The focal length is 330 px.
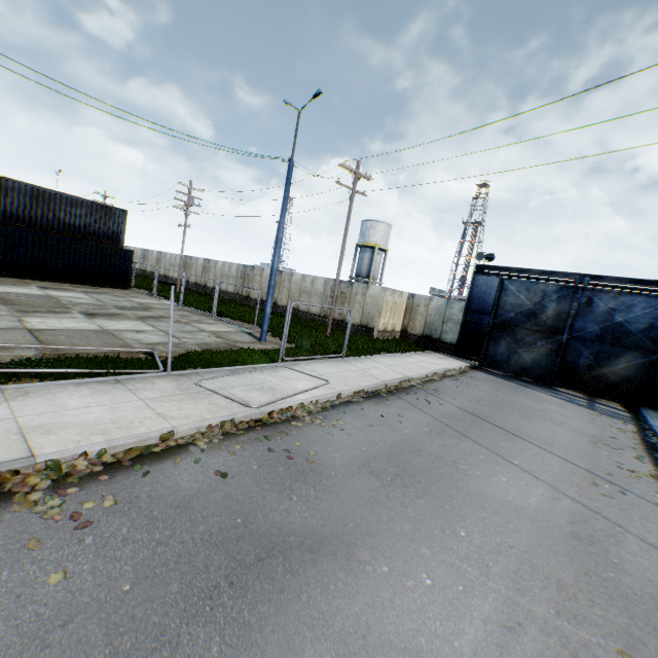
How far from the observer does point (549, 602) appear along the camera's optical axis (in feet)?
12.3

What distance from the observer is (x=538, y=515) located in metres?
5.45

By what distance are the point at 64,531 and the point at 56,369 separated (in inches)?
197

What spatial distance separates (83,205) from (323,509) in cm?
2829

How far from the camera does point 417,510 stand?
5.00 metres

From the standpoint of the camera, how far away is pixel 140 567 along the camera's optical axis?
3.27m

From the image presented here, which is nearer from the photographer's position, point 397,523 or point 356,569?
point 356,569

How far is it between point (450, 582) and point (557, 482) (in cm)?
447

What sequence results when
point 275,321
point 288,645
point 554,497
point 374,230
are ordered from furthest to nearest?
point 374,230
point 275,321
point 554,497
point 288,645

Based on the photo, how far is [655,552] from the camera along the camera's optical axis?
5.05 m

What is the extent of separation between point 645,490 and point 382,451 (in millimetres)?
5882

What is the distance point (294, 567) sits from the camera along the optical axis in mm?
3600

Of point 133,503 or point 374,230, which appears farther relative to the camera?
point 374,230

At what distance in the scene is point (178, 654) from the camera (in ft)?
8.54

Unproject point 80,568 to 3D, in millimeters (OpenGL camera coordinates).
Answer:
(-2376, -2288, -3148)

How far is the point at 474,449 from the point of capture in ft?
25.1

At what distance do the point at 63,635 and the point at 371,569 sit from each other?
2.85 metres

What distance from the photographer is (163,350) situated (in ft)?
34.1

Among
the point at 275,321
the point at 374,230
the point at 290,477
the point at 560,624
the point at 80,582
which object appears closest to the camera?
the point at 80,582

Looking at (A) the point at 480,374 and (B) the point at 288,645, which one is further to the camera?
(A) the point at 480,374

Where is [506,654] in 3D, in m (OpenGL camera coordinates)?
(1.66, -3.05, -3.08)

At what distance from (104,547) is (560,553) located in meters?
5.78

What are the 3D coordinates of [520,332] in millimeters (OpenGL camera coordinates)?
(11356, -213, -19484)
